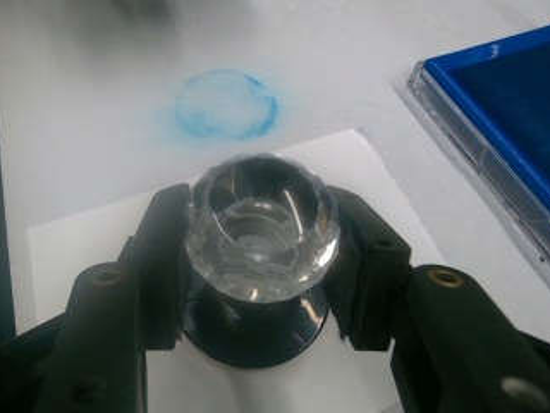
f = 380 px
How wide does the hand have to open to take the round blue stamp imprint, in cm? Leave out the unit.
4.9

